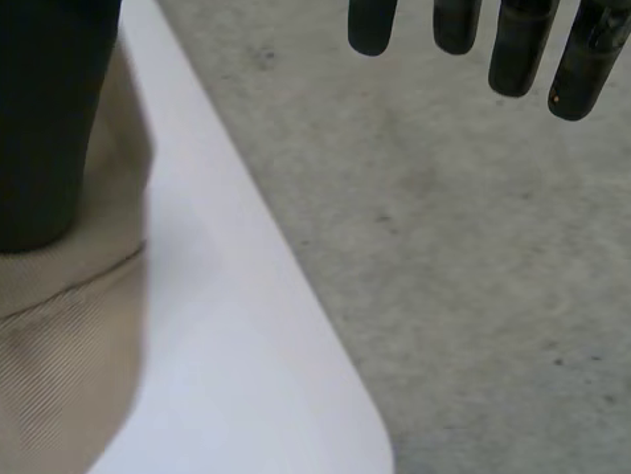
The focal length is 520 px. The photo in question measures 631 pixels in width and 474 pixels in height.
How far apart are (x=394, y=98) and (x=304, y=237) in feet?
0.567

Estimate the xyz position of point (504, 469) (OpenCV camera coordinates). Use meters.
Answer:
(0.224, 0.275, 0.600)

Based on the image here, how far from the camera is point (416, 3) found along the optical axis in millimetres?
493

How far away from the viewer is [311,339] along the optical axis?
51.0 cm

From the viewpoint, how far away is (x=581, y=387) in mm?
561

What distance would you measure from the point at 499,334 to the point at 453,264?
0.316ft

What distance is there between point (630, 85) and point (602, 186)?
0.329 feet

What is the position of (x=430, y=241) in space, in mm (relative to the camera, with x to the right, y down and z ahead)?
(122, 5, 547)

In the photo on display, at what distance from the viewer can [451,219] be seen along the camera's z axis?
0.538 meters

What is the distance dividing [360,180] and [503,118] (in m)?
0.156

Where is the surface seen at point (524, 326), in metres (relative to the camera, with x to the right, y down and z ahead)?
(0.228, 0.098, 0.554)

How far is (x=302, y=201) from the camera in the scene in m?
0.556

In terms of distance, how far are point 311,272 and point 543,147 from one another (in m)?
0.273

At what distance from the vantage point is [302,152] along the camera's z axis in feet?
1.784

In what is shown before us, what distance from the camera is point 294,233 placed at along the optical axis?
1.853 feet

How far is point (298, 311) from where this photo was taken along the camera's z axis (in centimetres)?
50.9

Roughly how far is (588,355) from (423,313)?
0.613 ft

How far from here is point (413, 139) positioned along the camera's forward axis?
20.64 inches
